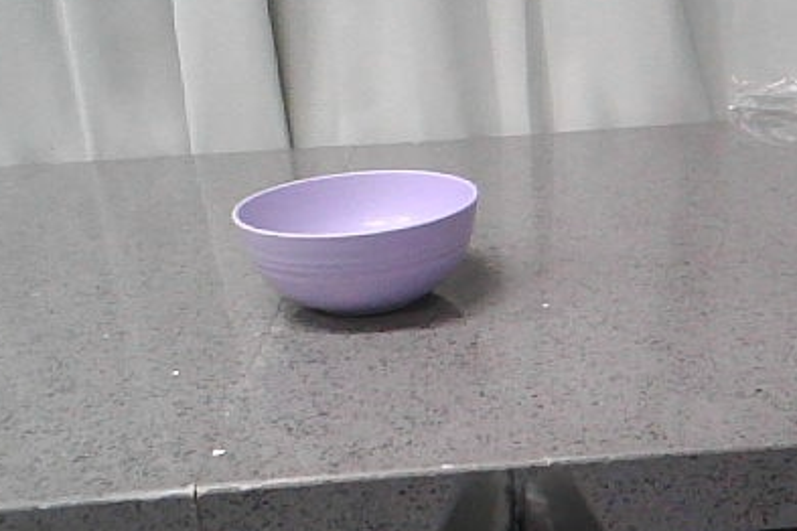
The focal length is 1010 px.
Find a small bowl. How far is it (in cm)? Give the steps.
Pixel: (355, 244)
Edge pixels: (246, 242), (467, 242)
Size in the image = 467 − 246 = 221 px
Actual size ≈ 11.3 cm
Distance from the camera = focal length × actual size ÷ size in the image = 1010 × 11.3 ÷ 221 = 51.6 cm
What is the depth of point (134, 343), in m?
0.53
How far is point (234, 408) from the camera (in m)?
0.45
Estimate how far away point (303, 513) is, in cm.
39.3
